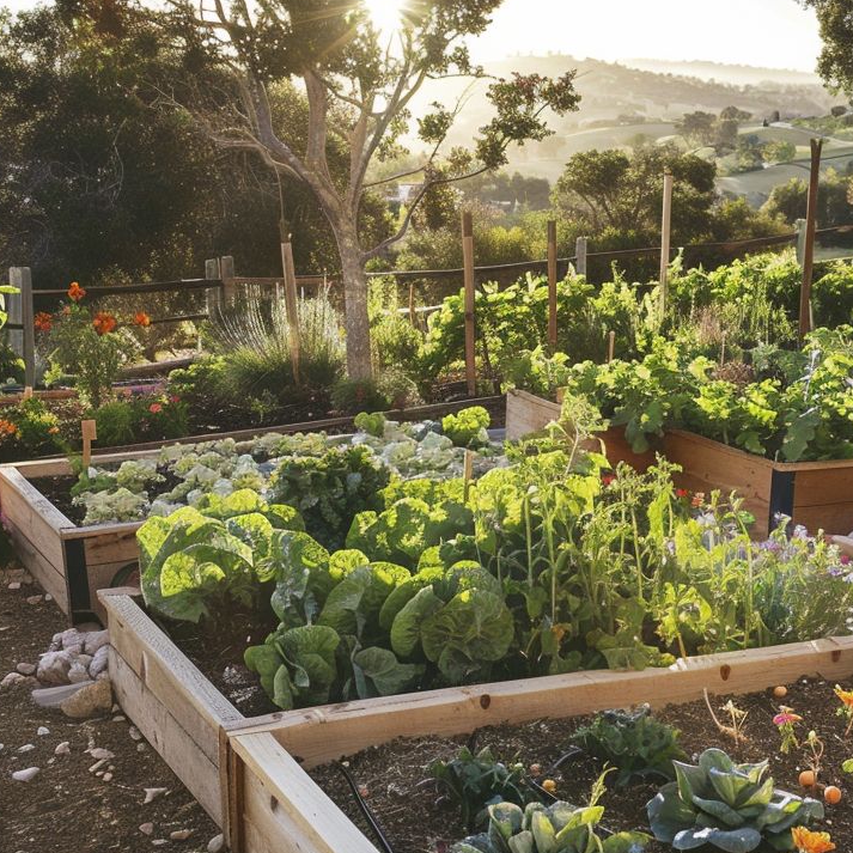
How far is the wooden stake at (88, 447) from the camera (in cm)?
527.9
